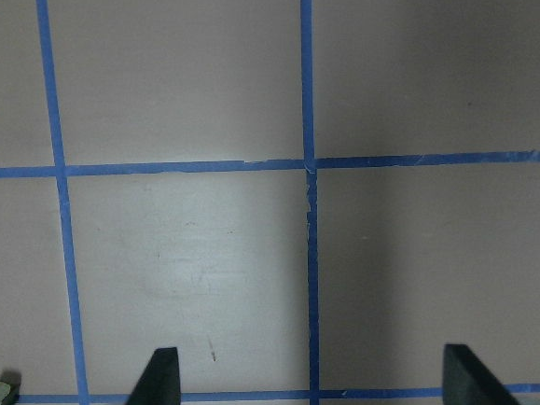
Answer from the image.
Need depth of the spot at (343,384) from the camera.
A: 450 mm
B: 2534 mm
C: 800 mm
D: 1424 mm
A: 450 mm
What distance separates the spot at (23,173) from the camera?
A: 84 mm
B: 246 mm
C: 421 mm
D: 144 mm
C: 421 mm
how far away is the spot at (343,384) from the spot at (327,250)
A: 94 mm
B: 145 mm
B: 145 mm
If you stretched a string from the spot at (23,173) straight to the spot at (228,157), how long would it be?
A: 381 mm
B: 199 mm
C: 104 mm
D: 729 mm
B: 199 mm
